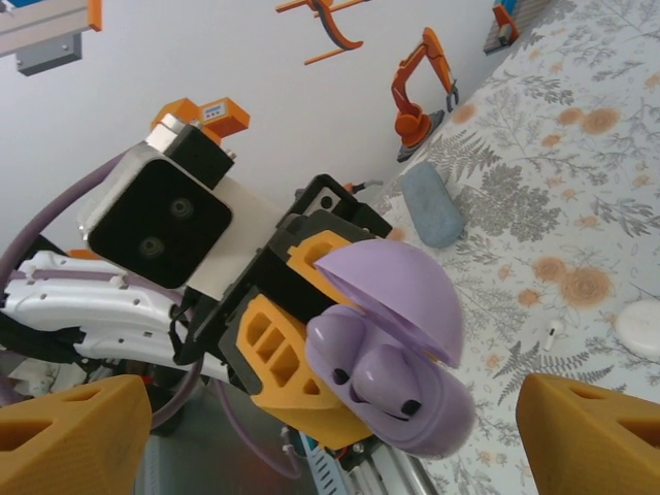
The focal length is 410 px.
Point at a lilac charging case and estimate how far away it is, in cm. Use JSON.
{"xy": [404, 294], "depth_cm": 8.6}
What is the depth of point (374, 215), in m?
0.19
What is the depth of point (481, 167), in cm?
59.0
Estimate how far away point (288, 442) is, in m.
0.57
